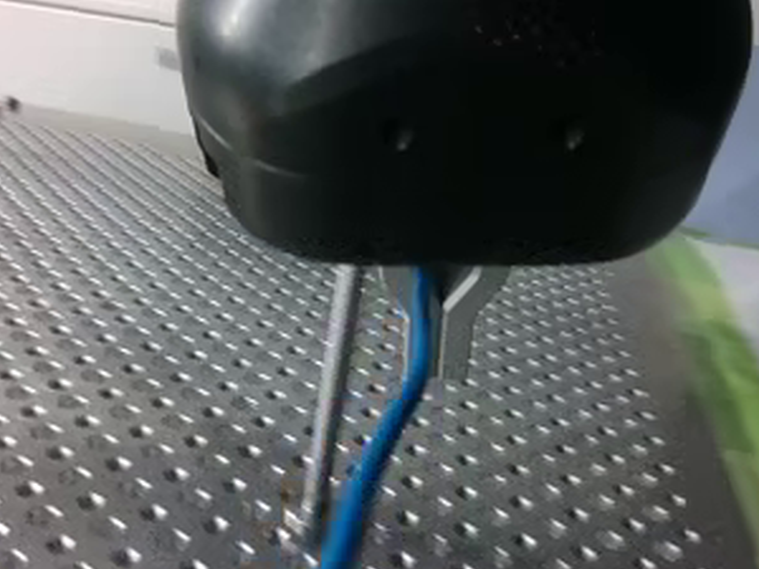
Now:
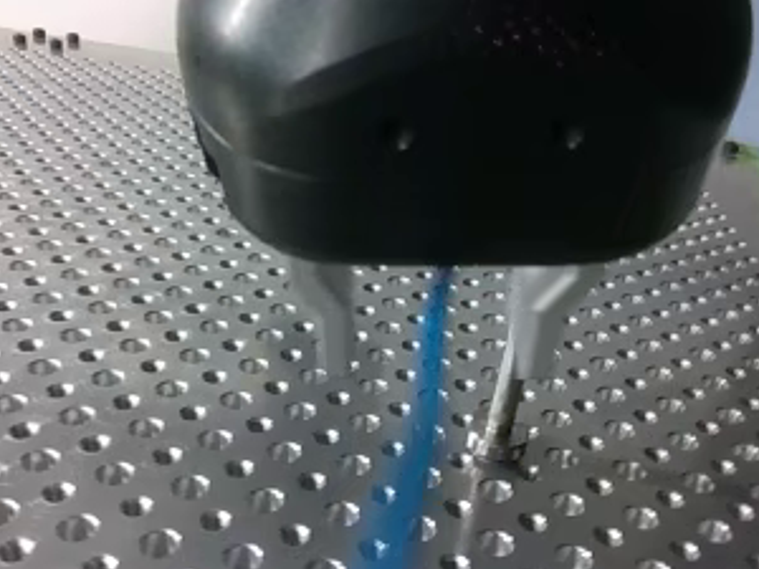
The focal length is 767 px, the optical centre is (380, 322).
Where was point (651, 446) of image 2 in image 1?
[461, 521]
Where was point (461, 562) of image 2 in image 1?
out of view
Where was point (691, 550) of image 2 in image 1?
out of view
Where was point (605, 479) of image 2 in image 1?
[409, 554]
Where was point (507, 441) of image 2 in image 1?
[322, 519]
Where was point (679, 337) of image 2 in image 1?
[522, 414]
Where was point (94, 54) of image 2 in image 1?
[31, 120]
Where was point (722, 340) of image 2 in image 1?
[561, 416]
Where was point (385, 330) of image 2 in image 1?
[244, 405]
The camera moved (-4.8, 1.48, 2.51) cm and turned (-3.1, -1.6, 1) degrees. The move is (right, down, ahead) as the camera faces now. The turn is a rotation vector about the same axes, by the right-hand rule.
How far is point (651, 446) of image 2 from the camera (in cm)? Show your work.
In image 1: (461, 521)
Lens distortion: small
With the camera's turn undone = (461, 521) rotated by (3.1, 1.6, -1) degrees = (485, 476)
Shift in x = 485 - 651 = -166 px
Pixels from centre = 485 - 380 = 105 px
Depth = (focal length * move right - pixels from centre * move ahead) / shift = (767 * (-4.8) - 105 * 2.51) / (-166) = (-3681.6 - 263.55) / (-166) = -3945.15 / (-166) = 23.8 cm
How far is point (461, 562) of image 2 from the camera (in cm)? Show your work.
In image 1: out of view, so can't triangulate
Depth by eye: about 18.9 cm
